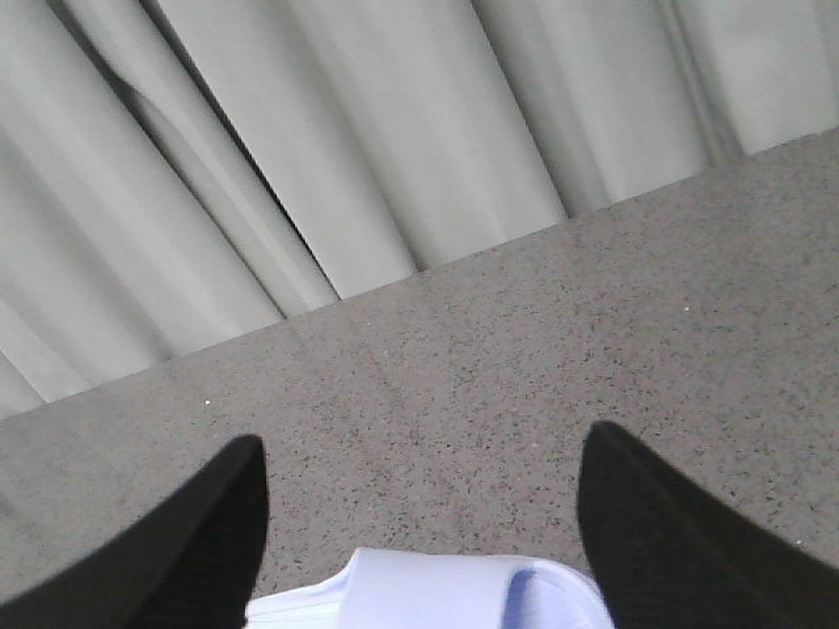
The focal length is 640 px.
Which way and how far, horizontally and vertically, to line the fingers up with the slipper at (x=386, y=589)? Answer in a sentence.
That's 1.7 centimetres to the left and 16.1 centimetres down.
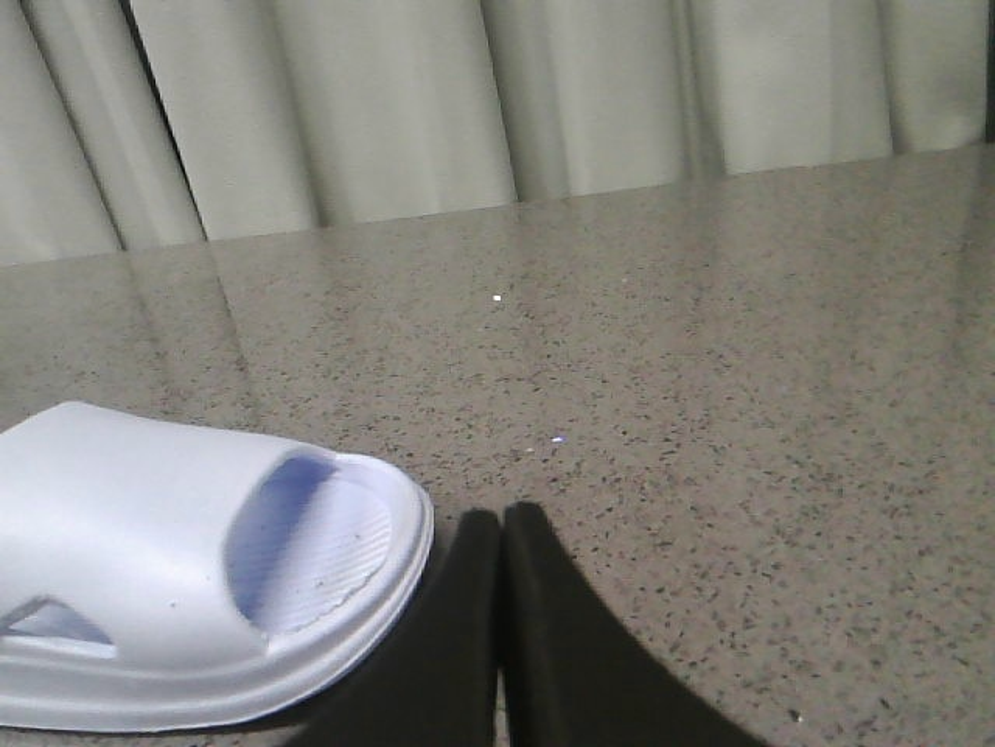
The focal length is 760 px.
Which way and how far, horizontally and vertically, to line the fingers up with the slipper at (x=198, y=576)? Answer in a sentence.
That's 7.5 centimetres to the left and 4.6 centimetres down.
